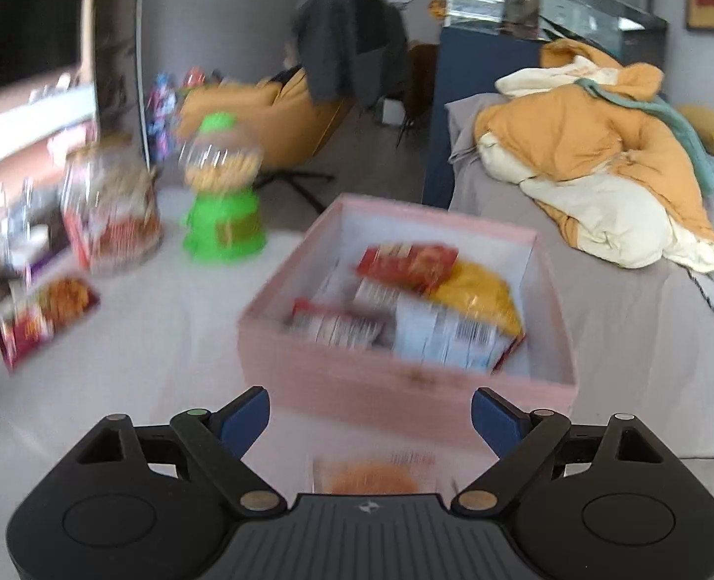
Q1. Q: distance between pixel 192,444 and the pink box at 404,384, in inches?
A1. That's roughly 5.4 inches.

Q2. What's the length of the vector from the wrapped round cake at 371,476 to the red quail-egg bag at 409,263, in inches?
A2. My estimate is 7.0 inches.

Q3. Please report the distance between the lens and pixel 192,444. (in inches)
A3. Roughly 2.8 inches.

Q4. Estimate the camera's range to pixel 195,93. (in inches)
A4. The camera is 53.5 inches from pixel 195,93.

